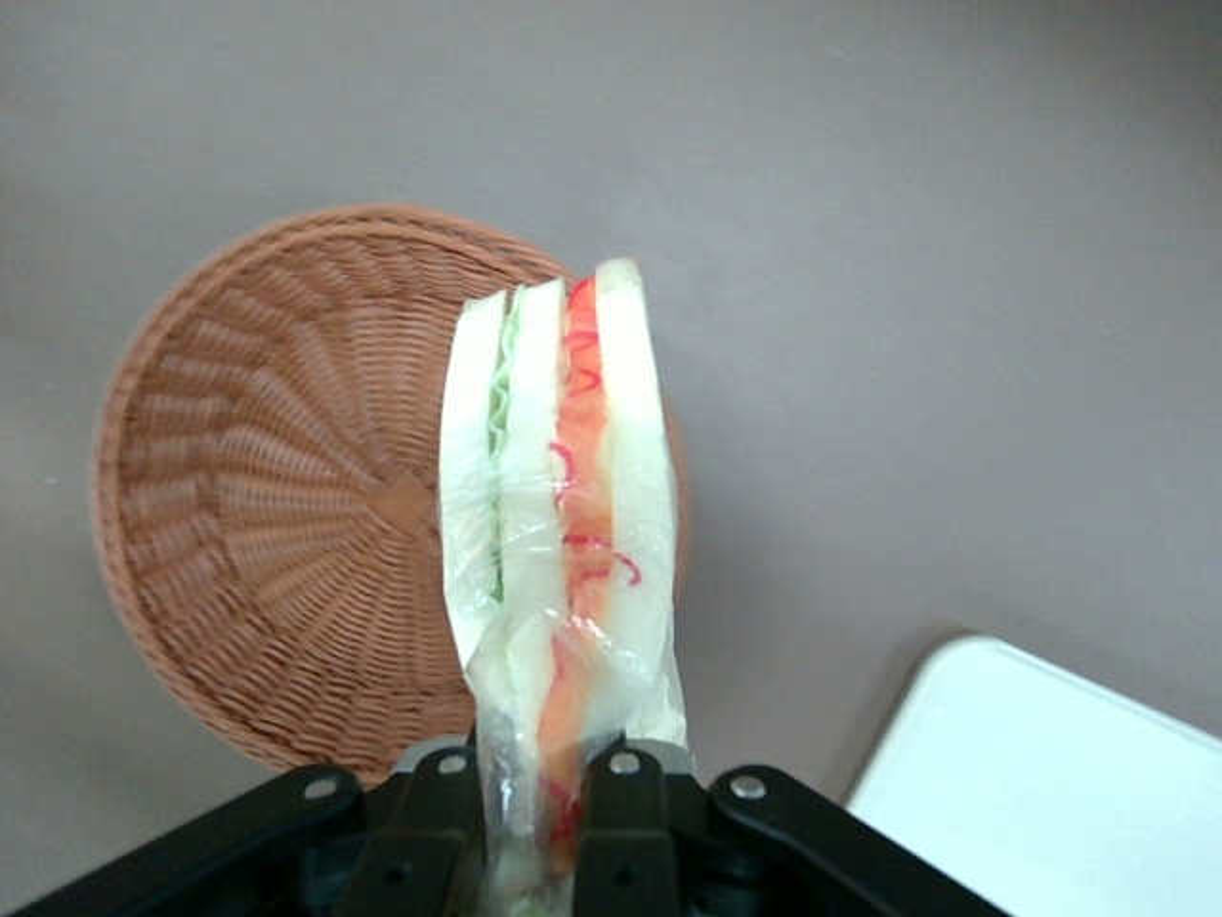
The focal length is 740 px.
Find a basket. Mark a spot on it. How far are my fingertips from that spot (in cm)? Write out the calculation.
Where the fingertips would meet: pixel (561, 706), depth ≈ 16.3 cm
Basket: pixel (289, 518), depth ≈ 40.4 cm
Forward = object depth − fingertip depth = 40.4 − 16.3 = 24.1 cm
Right of the fingertips ≈ -16.7 cm
Down from the fingertips ≈ -2.5 cm
Distance = √(forward² + right² + down²) = √(24.1² + (-16.7)² + (-2.5)²) = 29.4 cm
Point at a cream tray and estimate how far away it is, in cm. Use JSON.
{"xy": [1051, 784], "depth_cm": 42.1}
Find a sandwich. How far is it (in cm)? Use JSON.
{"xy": [558, 554], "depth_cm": 13.9}
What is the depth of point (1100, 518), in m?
0.40
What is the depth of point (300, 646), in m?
0.41
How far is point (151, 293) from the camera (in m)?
0.40
